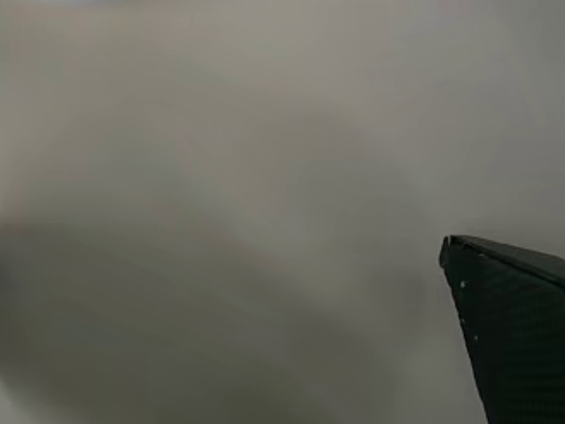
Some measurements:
Measure the straight-line distance from the spot at pixel (423,260) to the spot at pixel (23,196). Give it in inches. 2.6 in
Measure the straight-line distance from the spot at pixel (321,236) to the spot at pixel (225,289). Give it in inches. 0.7 in
Measure the straight-line distance from the spot at pixel (24,169) to the spot at pixel (256,399). Give it in inches. 2.1 in
2.4 in: is the spot at pixel (225,289) farther than that from the camera? (Y/N) Y
From where this photo was taken, how far away is the spot at pixel (23,196), in inches? 4.2 in
